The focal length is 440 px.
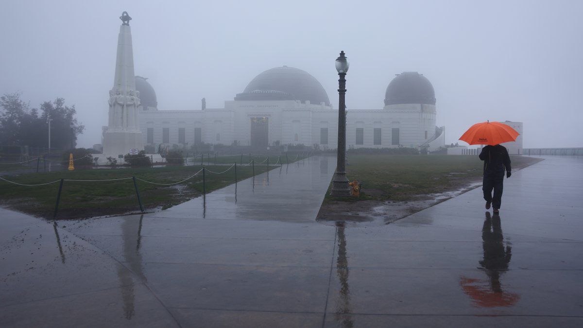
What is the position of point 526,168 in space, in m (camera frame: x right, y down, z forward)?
(14.08, 0.29, 26.20)

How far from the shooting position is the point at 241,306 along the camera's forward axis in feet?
13.4

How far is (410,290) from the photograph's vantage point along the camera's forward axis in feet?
14.5

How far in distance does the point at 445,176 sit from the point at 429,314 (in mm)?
17976

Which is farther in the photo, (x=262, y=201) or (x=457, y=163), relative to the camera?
(x=457, y=163)

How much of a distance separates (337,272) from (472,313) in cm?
158

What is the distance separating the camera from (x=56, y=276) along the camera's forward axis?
4.98m

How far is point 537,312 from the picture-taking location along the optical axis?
3889 mm

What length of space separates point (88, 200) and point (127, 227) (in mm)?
4465

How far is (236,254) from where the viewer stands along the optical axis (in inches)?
230

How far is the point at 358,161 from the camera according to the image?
40781 mm

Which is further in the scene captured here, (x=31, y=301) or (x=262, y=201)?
(x=262, y=201)

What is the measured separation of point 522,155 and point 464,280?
232 feet

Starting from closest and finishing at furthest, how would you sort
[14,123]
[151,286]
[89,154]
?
[151,286] → [89,154] → [14,123]

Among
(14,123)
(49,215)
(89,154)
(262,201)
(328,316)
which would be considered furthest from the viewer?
(14,123)

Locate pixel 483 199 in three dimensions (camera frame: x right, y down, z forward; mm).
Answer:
(5012, 925, 11398)

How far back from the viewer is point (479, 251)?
19.6ft

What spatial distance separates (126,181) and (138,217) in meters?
10.3

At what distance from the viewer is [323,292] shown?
14.4 feet

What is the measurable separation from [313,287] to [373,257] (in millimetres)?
1409

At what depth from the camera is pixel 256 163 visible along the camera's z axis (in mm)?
33219

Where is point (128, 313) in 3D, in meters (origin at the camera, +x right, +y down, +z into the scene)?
(-1.47, 1.34, 3.94)

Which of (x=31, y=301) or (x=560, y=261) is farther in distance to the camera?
(x=560, y=261)
